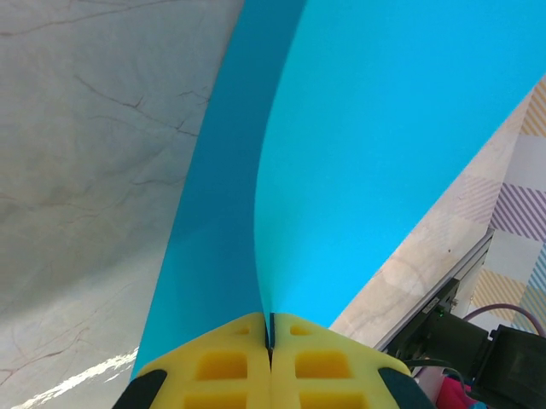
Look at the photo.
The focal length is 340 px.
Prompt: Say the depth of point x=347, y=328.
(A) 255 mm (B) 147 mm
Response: (A)

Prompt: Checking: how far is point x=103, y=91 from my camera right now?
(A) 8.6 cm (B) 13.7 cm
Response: (A)

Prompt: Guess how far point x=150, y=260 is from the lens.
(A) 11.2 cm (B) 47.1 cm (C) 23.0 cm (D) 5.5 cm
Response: (A)

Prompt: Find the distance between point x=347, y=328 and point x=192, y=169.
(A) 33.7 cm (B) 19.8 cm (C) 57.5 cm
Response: (B)

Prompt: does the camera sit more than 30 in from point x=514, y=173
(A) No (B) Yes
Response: (A)

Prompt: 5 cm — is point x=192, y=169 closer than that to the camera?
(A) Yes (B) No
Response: (B)

